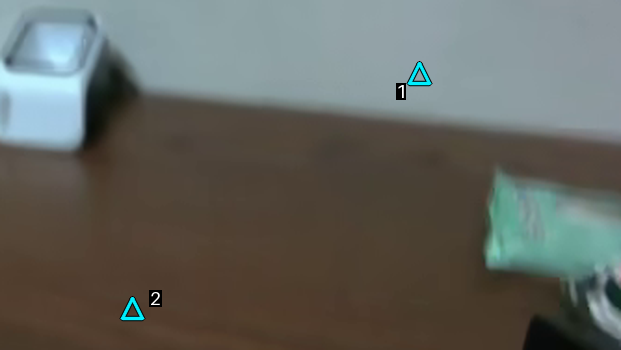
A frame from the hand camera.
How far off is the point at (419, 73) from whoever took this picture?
Maybe 24.3 inches.

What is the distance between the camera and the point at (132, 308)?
13.8 inches or so.

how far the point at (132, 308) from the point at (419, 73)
Approximately 15.1 inches.

